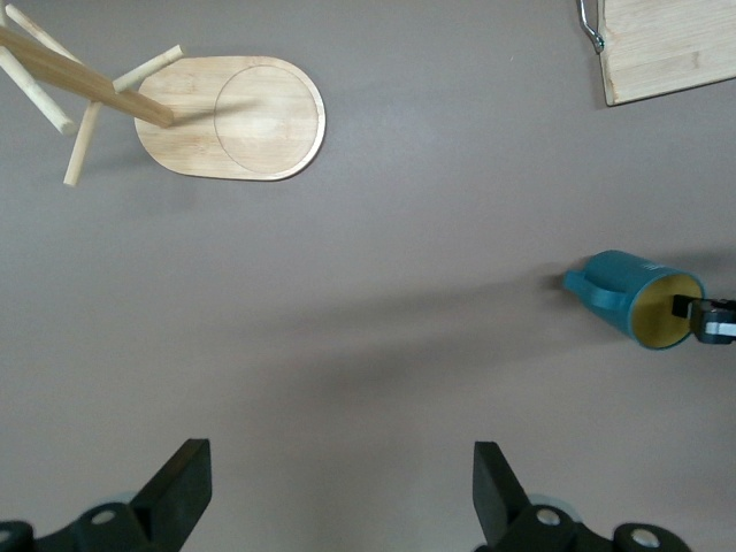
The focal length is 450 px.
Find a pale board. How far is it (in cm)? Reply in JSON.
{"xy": [248, 114], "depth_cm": 50.8}
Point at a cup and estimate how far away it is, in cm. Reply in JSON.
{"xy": [629, 290], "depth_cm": 43.1}
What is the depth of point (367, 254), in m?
0.545
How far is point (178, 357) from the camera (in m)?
0.567
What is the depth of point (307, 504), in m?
0.604
